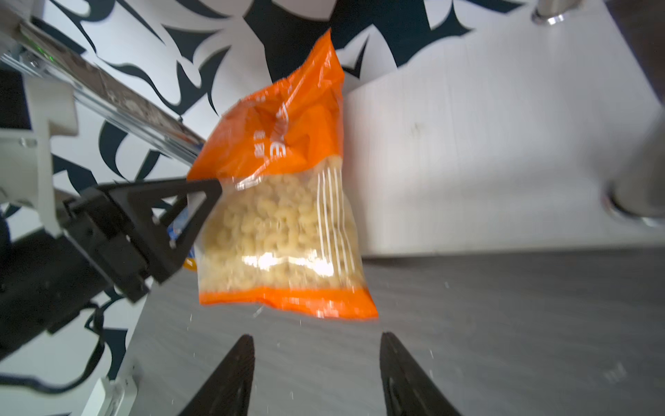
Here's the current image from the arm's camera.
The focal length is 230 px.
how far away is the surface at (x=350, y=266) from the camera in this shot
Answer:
The depth is 18.7 cm.
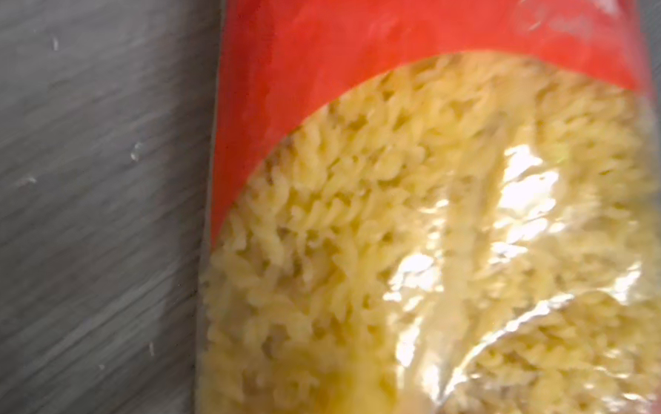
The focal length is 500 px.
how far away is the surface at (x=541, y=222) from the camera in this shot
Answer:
The depth is 12.8 cm.
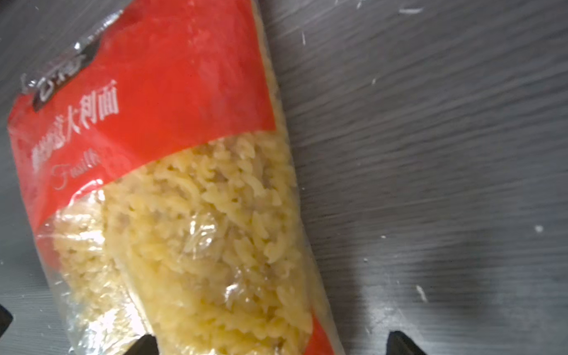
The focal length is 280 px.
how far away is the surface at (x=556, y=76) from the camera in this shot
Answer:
The depth is 8.7 cm.
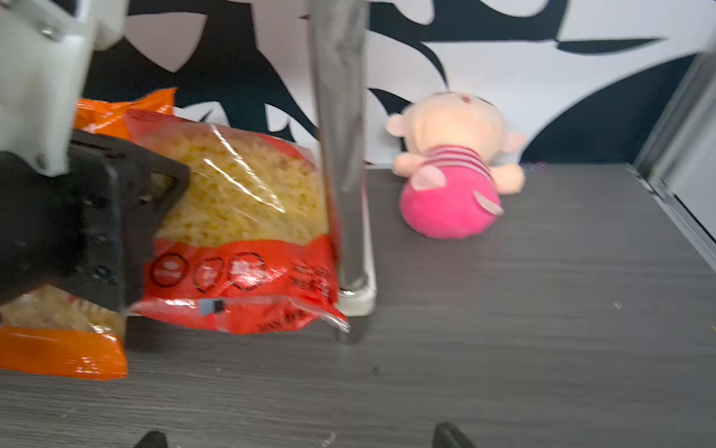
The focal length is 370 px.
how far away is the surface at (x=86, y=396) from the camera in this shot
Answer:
The depth is 26.3 cm.
